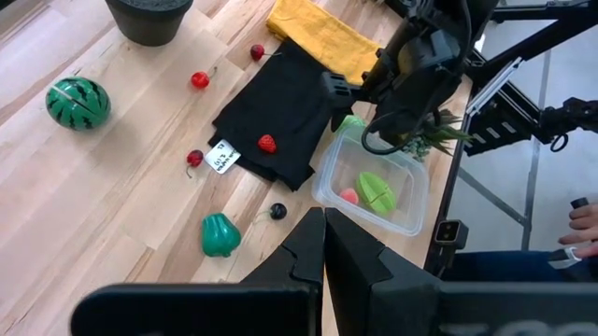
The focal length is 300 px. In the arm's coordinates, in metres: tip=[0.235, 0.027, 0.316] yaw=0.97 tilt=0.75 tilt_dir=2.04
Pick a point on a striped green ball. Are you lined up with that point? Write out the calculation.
Striped green ball: pixel (78, 101)
Going straight down, the gripper lands at: (209, 251)
Offset right in the image ≈ -0.160 m
Offset up in the image ≈ 0.159 m
Image right, in the arm's axes = (cos(yaw), sin(yaw)) = (cos(0.97), sin(0.97)) = (0.565, 0.825)
Image up, in the arm's axes = (-sin(yaw), cos(yaw)) = (-0.825, 0.565)
Move = offset right × image right + offset up × image up = -0.160 × (0.565, 0.825) + 0.159 × (-0.825, 0.565) = (-0.222, -0.042) m
Goal = tip + move = (0.235, 0.027) + (-0.222, -0.042) = (0.013, -0.015) m
Distance to move = √((-0.222)² + (-0.042)²) = 0.226 m
Lined up (within 0.02 m)? 0.226 ≥ 0.02, so no
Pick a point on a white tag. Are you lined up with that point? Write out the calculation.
White tag: pixel (222, 155)
Going straight down, the gripper lands at: (209, 251)
Offset right in the image ≈ 0.011 m
Offset up in the image ≈ 0.137 m
Image right, in the arm's axes = (cos(yaw), sin(yaw)) = (cos(0.97), sin(0.97)) = (0.565, 0.825)
Image up, in the arm's axes = (-sin(yaw), cos(yaw)) = (-0.825, 0.565)
Move = offset right × image right + offset up × image up = 0.011 × (0.565, 0.825) + 0.137 × (-0.825, 0.565) = (-0.107, 0.086) m
Goal = tip + move = (0.235, 0.027) + (-0.107, 0.086) = (0.128, 0.113) m
Distance to move = √((-0.107)² + 0.086²) = 0.137 m
Lined up (within 0.02 m)? 0.137 ≥ 0.02, so no
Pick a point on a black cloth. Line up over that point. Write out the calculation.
Black cloth: pixel (277, 107)
Going straight down, the gripper lands at: (209, 251)
Offset right in the image ≈ 0.090 m
Offset up in the image ≈ 0.229 m
Image right, in the arm's axes = (cos(yaw), sin(yaw)) = (cos(0.97), sin(0.97)) = (0.565, 0.825)
Image up, in the arm's axes = (-sin(yaw), cos(yaw)) = (-0.825, 0.565)
Move = offset right × image right + offset up × image up = 0.090 × (0.565, 0.825) + 0.229 × (-0.825, 0.565) = (-0.138, 0.204) m
Goal = tip + move = (0.235, 0.027) + (-0.138, 0.204) = (0.097, 0.231) m
Distance to move = √((-0.138)² + 0.204²) = 0.246 m
Lined up already (within 0.02 m)? 0.246 ≥ 0.02, so no
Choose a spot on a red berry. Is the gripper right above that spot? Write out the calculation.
Red berry: pixel (200, 79)
Going straight down, the gripper lands at: (209, 251)
Offset right in the image ≈ -0.032 m
Offset up in the image ≈ 0.242 m
Image right, in the arm's axes = (cos(yaw), sin(yaw)) = (cos(0.97), sin(0.97)) = (0.565, 0.825)
Image up, in the arm's axes = (-sin(yaw), cos(yaw)) = (-0.825, 0.565)
Move = offset right × image right + offset up × image up = -0.032 × (0.565, 0.825) + 0.242 × (-0.825, 0.565) = (-0.218, 0.110) m
Goal = tip + move = (0.235, 0.027) + (-0.218, 0.110) = (0.017, 0.137) m
Distance to move = √((-0.218)² + 0.110²) = 0.244 m
Lined up (within 0.02 m)? 0.244 ≥ 0.02, so no
